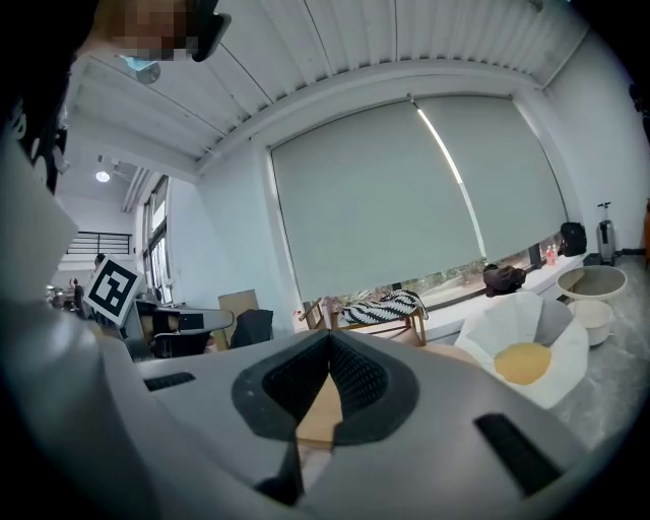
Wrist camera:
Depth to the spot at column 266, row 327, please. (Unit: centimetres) roughly 92.6 centimetres
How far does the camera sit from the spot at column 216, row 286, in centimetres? roughly 155.4 centimetres
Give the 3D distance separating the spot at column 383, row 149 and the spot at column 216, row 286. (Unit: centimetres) roughly 231.3 centimetres
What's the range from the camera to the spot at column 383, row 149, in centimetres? roughly 123.0 centimetres
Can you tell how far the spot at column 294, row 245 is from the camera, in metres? roughly 1.478 metres
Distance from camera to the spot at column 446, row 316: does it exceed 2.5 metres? no
